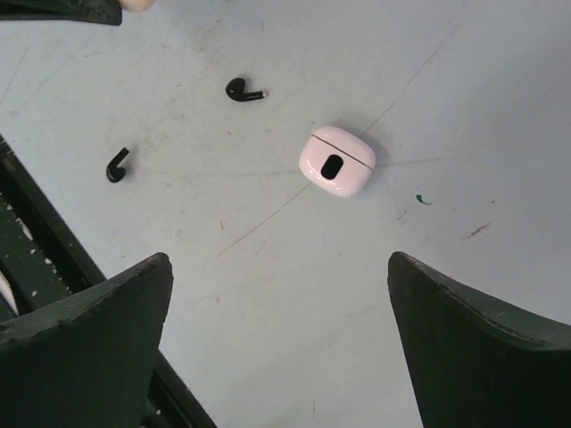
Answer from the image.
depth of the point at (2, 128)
34.9 centimetres
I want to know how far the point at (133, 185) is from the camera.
33.0 centimetres
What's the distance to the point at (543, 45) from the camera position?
28.0 centimetres
